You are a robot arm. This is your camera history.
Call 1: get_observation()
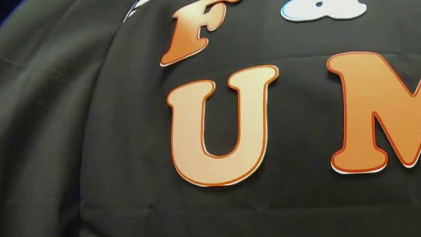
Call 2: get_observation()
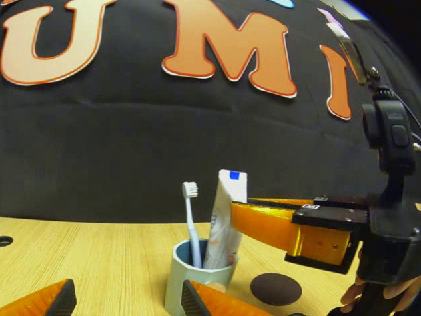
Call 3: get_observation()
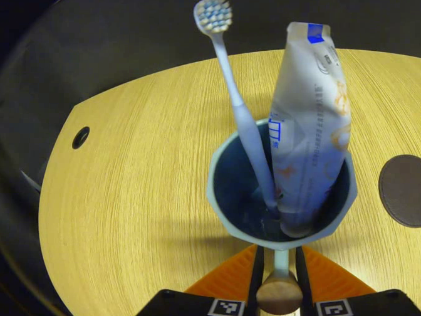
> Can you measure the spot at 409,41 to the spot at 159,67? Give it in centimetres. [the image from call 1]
75.5 centimetres
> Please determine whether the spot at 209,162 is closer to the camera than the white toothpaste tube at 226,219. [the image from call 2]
No
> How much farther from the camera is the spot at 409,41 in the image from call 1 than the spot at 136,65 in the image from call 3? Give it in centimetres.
14.5 centimetres
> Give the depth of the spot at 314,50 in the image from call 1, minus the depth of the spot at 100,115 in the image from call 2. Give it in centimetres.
22.0 centimetres
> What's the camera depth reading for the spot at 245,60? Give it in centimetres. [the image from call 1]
73.2 centimetres
